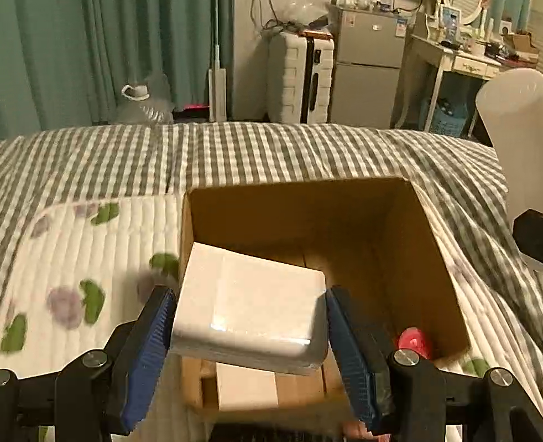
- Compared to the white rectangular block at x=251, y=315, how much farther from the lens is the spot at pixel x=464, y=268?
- Approx. 27.4 cm
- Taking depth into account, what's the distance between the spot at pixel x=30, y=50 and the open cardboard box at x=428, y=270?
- Approx. 162.4 cm
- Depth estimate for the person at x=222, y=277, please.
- I'd need a view that shows the person, and this one doesn't.
